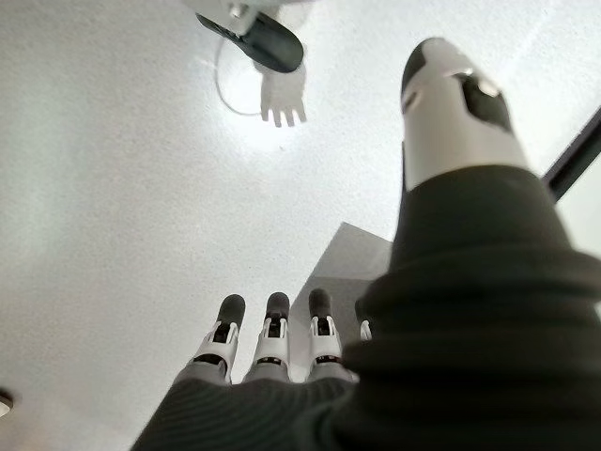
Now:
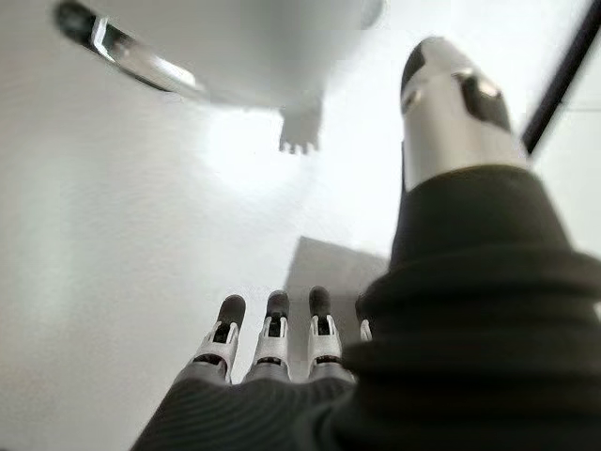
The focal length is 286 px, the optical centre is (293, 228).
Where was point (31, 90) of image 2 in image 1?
[110, 26]
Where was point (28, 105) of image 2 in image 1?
[104, 42]
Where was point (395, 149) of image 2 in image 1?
hidden
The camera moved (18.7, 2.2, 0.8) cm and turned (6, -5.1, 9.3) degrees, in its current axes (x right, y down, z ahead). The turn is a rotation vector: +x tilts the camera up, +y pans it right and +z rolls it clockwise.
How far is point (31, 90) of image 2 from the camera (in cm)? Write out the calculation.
Match in image 1: (110, 26)
Lens distortion: small
With the camera's turn undone = (110, 26) rotated by (-6, 5.1, -9.3) degrees = (129, 103)
Shift in x = 129 − 31 = 98 px
Pixels from centre = 129 − 293 = -164 px
Depth = (focal length × move right − pixels from centre × move ahead) ÷ shift = (286 × 18.7 − (-164) × 0.8) ÷ 98 = (5348.2 − (-131.2)) ÷ 98 = 5479.4 ÷ 98 = 55.9 cm
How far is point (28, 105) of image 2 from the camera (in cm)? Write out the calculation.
Match in image 1: (104, 42)
Lens distortion: small
With the camera's turn undone = (104, 42) rotated by (-6, 5.1, -9.3) degrees = (125, 117)
Shift in x = 125 − 28 = 97 px
Pixels from centre = 125 − 293 = -168 px
Depth = (focal length × move right − pixels from centre × move ahead) ÷ shift = (286 × 18.7 − (-168) × 0.8) ÷ 97 = (5348.2 − (-134.4)) ÷ 97 = 5482.6 ÷ 97 = 56.5 cm
